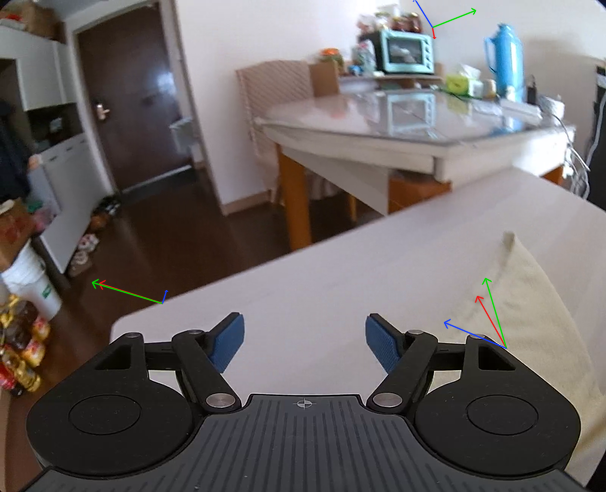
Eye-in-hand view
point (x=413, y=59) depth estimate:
1.51 m
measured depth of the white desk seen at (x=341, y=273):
0.31 m
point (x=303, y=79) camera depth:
1.46 m
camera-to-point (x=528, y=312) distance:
0.21 m
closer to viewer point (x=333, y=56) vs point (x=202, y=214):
point (x=333, y=56)
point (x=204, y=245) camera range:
1.66 m
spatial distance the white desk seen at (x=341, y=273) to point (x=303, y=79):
1.55 m
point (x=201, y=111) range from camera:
1.50 m
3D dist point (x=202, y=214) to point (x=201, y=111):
0.78 m
